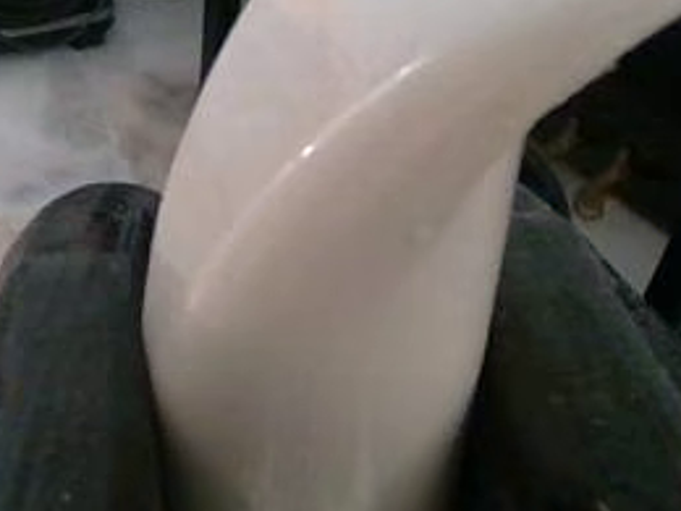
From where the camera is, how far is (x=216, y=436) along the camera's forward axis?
0.065m

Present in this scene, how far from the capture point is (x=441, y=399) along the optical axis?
63mm

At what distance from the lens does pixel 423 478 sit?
6.7 centimetres

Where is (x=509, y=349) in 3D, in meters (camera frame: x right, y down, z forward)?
(0.010, 0.006, 0.066)

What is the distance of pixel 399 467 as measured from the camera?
0.065 metres

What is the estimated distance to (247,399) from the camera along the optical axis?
2.45 inches

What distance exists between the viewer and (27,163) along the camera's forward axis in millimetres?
1174

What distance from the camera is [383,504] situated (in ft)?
0.221

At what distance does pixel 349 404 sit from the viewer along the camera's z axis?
0.061 metres

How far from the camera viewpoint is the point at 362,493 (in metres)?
0.066
